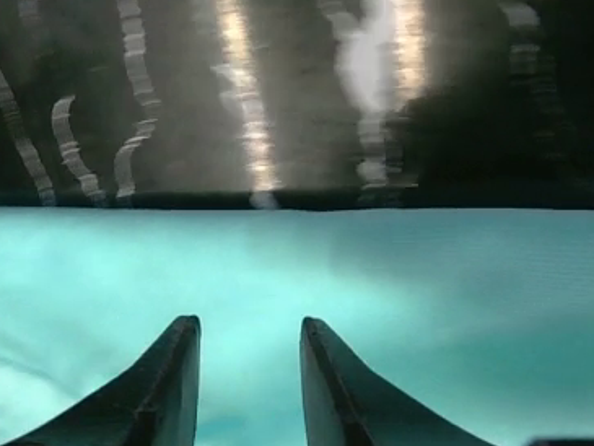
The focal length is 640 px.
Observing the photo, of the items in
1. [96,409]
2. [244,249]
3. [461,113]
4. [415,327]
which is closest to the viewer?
[96,409]

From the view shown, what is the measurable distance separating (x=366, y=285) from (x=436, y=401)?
0.117 feet

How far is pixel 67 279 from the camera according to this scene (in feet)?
0.785

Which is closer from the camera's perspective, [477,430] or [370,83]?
[370,83]

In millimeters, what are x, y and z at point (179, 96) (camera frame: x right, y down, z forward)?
(-32, -34, 172)

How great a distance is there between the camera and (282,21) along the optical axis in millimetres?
146

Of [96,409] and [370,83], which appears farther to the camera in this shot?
[370,83]

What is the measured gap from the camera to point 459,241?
14.5cm

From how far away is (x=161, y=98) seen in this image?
17.6 centimetres

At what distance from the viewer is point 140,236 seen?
205 millimetres

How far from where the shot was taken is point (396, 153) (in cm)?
14.8

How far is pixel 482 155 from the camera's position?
0.450 ft

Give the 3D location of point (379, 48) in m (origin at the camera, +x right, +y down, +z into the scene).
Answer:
(0.017, -0.037, 0.137)

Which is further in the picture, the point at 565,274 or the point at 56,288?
the point at 56,288

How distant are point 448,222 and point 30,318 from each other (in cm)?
19.5

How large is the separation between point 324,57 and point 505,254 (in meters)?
0.059

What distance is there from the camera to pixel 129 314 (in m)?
0.232

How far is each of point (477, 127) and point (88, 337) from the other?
0.181m

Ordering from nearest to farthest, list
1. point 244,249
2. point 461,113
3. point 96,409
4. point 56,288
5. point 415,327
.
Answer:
1. point 96,409
2. point 461,113
3. point 415,327
4. point 244,249
5. point 56,288

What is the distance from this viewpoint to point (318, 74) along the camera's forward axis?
0.148m

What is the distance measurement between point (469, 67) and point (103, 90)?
10.8 centimetres

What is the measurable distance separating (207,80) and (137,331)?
11.0 cm

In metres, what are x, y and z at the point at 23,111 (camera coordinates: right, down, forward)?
(-0.093, -0.038, 0.212)
